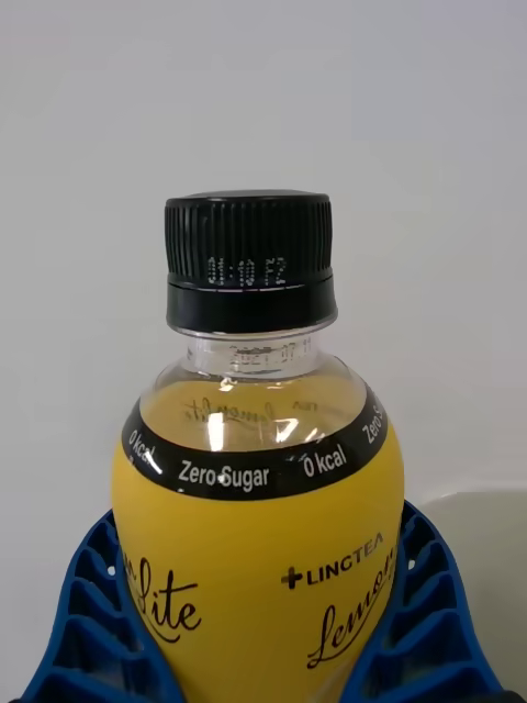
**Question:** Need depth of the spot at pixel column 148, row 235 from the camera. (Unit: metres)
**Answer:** The camera is 0.384 metres from the spot at pixel column 148, row 235.

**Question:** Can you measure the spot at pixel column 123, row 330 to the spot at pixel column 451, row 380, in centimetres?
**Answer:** It's about 29.0 centimetres.

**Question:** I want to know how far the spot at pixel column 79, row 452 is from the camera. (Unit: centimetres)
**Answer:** The camera is 44.0 centimetres from the spot at pixel column 79, row 452.

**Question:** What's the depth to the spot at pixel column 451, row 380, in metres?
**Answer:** 0.335 metres or so.

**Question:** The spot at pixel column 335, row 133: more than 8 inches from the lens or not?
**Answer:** Yes.

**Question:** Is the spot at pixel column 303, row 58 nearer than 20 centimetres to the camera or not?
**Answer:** No.

